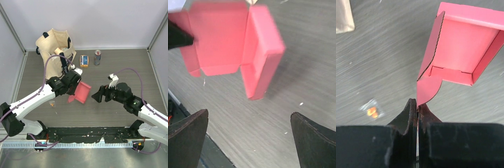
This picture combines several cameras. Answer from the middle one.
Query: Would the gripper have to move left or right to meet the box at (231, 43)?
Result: left
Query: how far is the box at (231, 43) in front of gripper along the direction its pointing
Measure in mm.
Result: 138 mm
